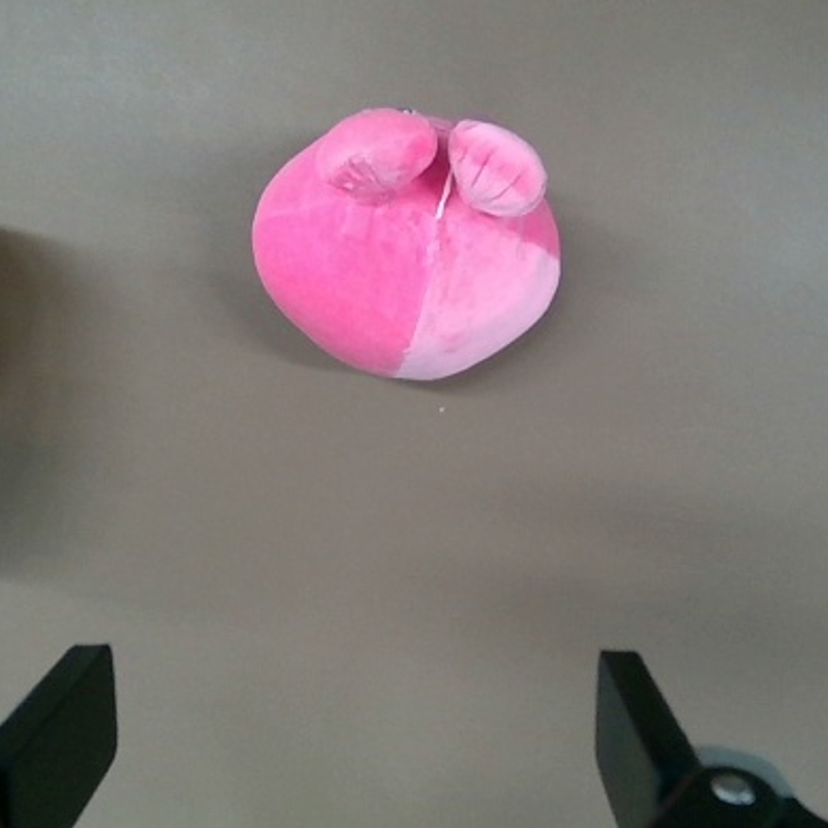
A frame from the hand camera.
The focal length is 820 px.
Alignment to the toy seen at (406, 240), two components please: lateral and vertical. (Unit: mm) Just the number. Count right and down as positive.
(7, -97)
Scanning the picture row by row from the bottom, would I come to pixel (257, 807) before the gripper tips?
yes
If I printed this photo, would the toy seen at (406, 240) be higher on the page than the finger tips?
yes
